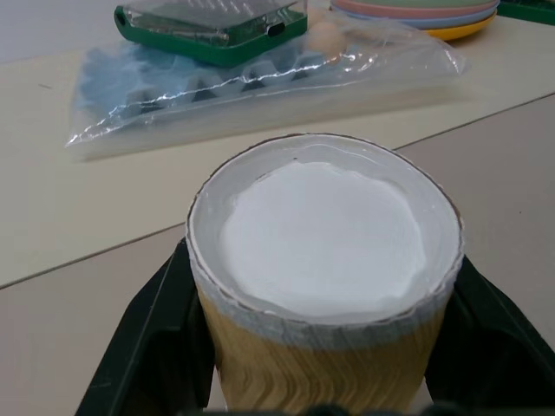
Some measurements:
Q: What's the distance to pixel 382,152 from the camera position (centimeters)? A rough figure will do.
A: 7
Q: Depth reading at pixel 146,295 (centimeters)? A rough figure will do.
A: 7
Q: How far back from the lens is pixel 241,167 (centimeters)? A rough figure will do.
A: 7
